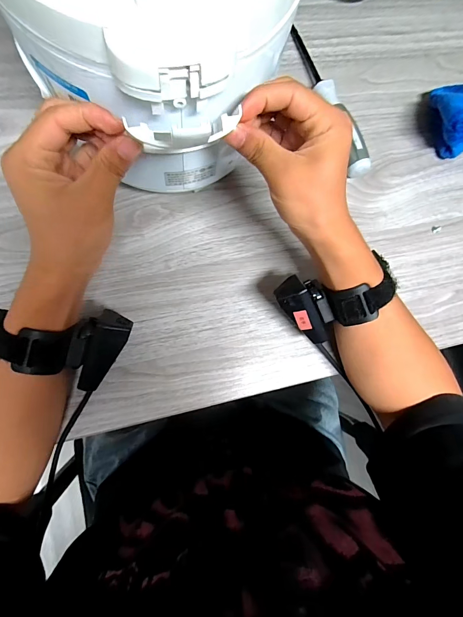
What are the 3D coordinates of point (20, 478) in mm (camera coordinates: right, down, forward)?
(-166, 133, 258)

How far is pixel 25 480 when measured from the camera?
0.869 feet

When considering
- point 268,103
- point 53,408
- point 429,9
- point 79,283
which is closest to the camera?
point 268,103

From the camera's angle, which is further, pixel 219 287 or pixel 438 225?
pixel 438 225

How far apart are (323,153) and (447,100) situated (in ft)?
0.849

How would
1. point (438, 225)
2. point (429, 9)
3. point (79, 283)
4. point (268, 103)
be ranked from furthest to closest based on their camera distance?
point (429, 9) > point (438, 225) > point (79, 283) > point (268, 103)

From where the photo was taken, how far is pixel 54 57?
194mm

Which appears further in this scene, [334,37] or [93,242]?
[334,37]

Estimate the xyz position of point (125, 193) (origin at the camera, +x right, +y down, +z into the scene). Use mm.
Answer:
(-114, -125, 355)

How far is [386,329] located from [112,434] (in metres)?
0.407

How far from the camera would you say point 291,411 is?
51.6cm

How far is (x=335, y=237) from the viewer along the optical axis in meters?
0.251

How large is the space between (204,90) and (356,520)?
316 millimetres

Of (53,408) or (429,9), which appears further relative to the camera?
(429,9)

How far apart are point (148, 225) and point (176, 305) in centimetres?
9.2

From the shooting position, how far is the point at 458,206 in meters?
0.400

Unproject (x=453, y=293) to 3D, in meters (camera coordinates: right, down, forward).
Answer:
(0.262, -0.018, 0.387)

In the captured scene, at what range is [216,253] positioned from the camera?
14.12 inches

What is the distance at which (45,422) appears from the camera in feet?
0.884

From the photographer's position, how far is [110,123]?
20.2cm

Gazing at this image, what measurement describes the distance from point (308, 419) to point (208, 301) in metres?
0.281

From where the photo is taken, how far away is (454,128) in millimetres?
352

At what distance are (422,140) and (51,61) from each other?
0.411m
